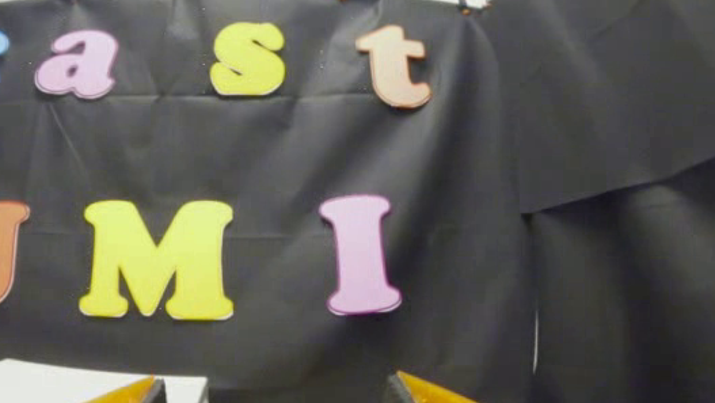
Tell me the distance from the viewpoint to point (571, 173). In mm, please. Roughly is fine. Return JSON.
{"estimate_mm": 906}
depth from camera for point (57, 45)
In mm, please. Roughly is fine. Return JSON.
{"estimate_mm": 875}
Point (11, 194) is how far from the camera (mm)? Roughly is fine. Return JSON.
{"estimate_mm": 772}
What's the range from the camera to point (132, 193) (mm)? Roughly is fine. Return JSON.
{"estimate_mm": 896}
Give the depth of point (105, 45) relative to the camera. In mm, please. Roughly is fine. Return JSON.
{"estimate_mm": 941}
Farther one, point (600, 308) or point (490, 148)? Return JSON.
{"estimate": "point (490, 148)"}
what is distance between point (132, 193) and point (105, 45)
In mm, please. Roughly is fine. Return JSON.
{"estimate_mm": 481}
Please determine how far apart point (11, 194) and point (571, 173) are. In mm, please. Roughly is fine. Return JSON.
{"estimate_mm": 1291}
